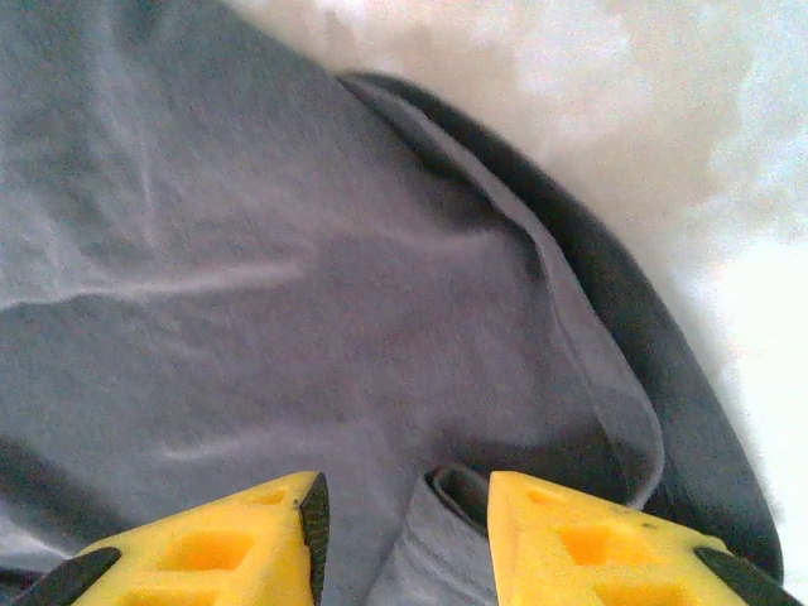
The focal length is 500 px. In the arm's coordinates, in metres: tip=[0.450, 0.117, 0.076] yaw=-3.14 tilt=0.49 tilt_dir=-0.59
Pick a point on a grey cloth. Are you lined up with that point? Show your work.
Grey cloth: at (250, 297)
Going straight down, the gripper lands at: (491, 388)
Gap right in the picture: about -0.088 m
Gap up in the picture: about 0.023 m
Picture right, in the arm's axes = (cos(yaw), sin(yaw)) = (cos(-3.14), sin(-3.14)) = (-1.000, -0.002)
Picture up, in the arm's axes = (-sin(yaw), cos(yaw)) = (0.002, -1.000)
Move = gap right * picture right + gap up * picture up = -0.088 * (-1.000, -0.002) + 0.023 * (0.002, -1.000) = (0.088, -0.023) m
Target = tip + move = (0.450, 0.117) + (0.088, -0.023) = (0.538, 0.094) m
Distance to move = sqrt(0.088^2 + (-0.023)^2) = 0.091 m
Lined up (within 0.02 m)? 0.091 >= 0.02, so no
